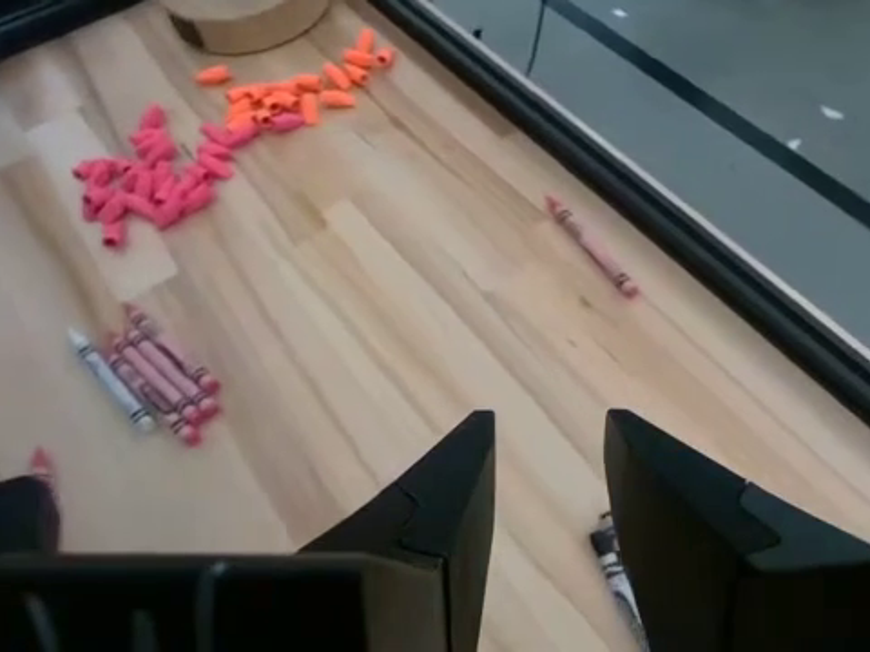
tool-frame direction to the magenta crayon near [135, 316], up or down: down
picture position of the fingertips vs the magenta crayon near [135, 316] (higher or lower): lower
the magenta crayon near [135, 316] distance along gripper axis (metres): 0.25
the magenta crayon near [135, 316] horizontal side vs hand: left
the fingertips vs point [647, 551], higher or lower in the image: higher
